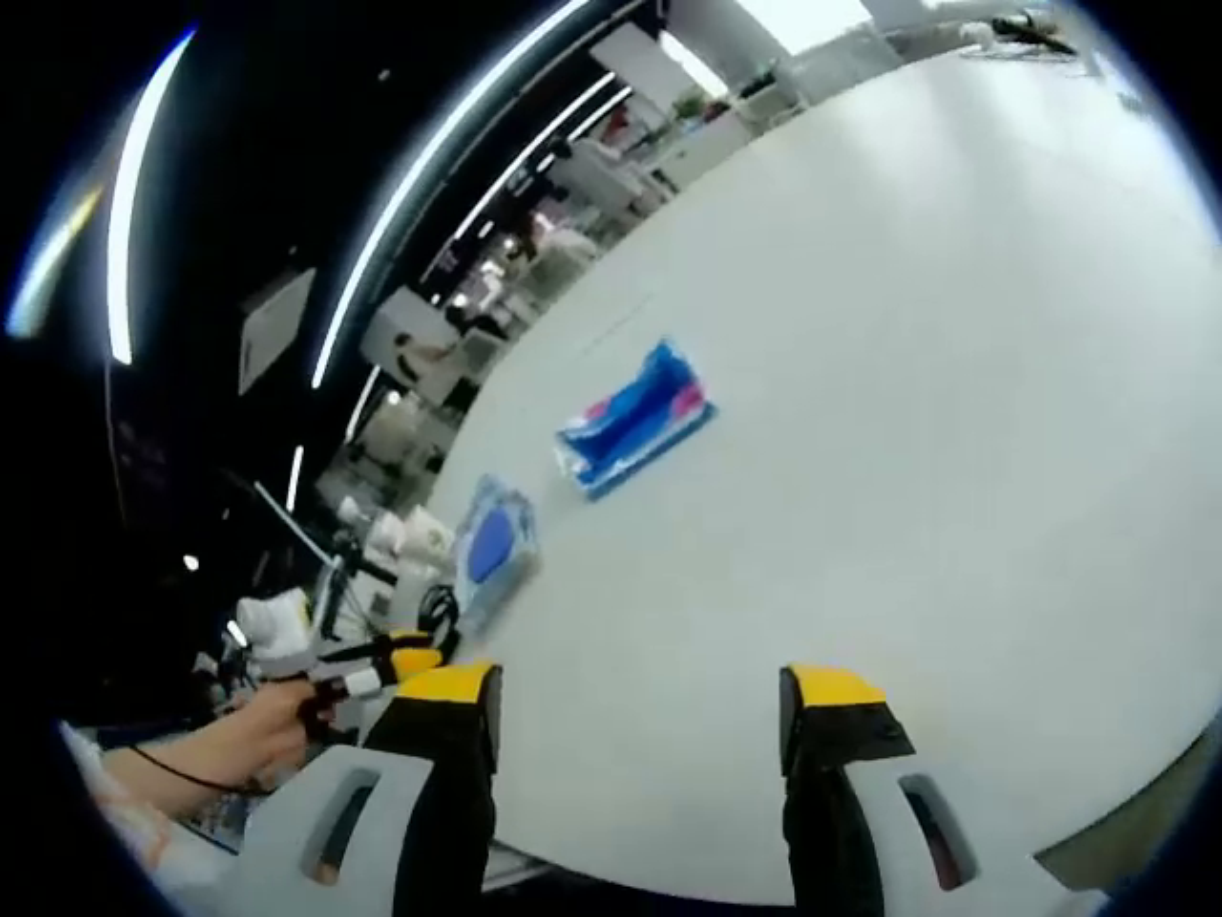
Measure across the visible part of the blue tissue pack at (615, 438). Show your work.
Real size ≈ 12.7 cm
Edge pixels: (572, 478), (692, 371)
Apparent size = √((692 - 572)² + (478 - 371)²) = 161 px
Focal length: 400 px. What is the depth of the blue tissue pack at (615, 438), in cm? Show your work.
Depth = focal length × real size / apparent size = 400 × 12.7 / 161 = 31.6 cm
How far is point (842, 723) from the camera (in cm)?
6.8
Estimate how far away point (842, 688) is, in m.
0.081
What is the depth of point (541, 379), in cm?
66.6
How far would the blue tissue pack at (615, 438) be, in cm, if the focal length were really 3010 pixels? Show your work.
Depth = focal length × real size / apparent size = 3010 × 12.7 / 161 = 237.4 cm
